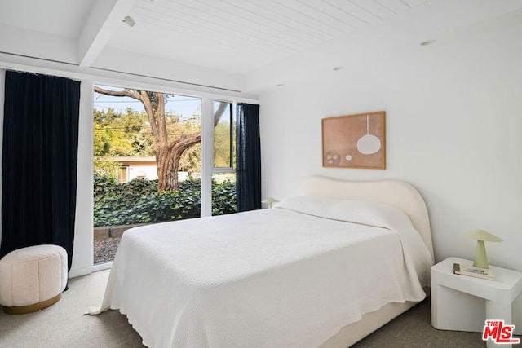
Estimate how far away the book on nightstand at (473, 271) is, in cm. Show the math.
Edge pixels: (453, 268), (493, 275)
Physical span ~ 28.3 cm
Apparent span = sqrt((493 - 453)**2 + (275 - 268)**2) = 41 px
Focal length ~ 300 px
Depth = focal length * physical span / apparent span = 300 * 28.3 / 41 = 207.1 cm
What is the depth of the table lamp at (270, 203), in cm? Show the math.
Edge pixels: (261, 201), (279, 201)
Physical span ~ 23.4 cm
Apparent span = 279 - 261 = 18 px
Depth = focal length * physical span / apparent span = 300 * 23.4 / 18 = 390.0 cm
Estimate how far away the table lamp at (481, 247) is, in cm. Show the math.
Edge pixels: (484, 229), (484, 269)
Physical span ~ 27.8 cm
Apparent span = 269 - 229 = 40 px
Depth = focal length * physical span / apparent span = 300 * 27.8 / 40 = 208.5 cm
